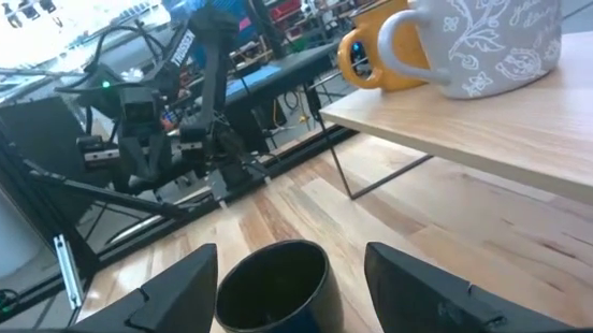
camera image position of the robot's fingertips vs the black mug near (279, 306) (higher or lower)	Higher
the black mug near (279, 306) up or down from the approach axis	Down
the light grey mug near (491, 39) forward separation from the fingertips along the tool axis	7 inches
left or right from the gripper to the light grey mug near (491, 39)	Right
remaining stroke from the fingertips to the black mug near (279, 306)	8 inches
